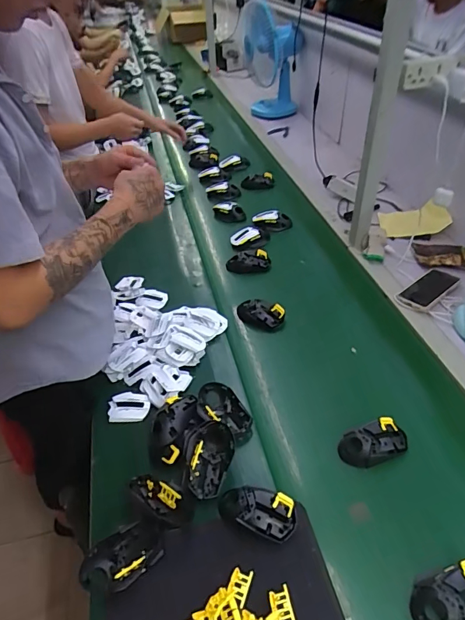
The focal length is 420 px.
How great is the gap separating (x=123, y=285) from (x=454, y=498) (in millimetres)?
881

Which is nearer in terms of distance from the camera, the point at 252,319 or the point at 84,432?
the point at 84,432

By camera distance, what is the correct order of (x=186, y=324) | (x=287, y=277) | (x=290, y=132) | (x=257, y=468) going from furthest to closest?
(x=290, y=132) → (x=287, y=277) → (x=186, y=324) → (x=257, y=468)

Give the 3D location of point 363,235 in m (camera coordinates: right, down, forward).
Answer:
(0.371, -0.210, 1.178)

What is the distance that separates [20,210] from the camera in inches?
19.75

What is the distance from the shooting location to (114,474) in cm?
71.6

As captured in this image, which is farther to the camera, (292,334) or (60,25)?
(60,25)

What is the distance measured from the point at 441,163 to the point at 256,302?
1.886 ft

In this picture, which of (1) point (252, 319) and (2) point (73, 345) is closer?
(2) point (73, 345)

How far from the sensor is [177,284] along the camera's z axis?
1174 mm

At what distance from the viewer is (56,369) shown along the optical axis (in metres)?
0.753

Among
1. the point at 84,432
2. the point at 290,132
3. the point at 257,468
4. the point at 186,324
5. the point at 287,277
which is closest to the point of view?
the point at 257,468

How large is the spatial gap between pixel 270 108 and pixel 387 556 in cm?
218.6

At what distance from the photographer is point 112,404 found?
32.76 inches

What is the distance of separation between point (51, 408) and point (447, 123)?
1058 mm

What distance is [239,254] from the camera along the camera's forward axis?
46.97 inches

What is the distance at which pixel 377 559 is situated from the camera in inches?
25.86

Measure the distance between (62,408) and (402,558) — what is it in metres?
0.663

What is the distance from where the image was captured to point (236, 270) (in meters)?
1.165

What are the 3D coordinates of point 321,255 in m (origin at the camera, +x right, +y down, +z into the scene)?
(0.255, -0.155, 1.190)

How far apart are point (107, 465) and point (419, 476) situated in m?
0.534

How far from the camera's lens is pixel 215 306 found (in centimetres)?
105.8

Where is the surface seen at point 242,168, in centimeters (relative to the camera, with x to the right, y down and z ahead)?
(4.0, -58.1, 171.6)
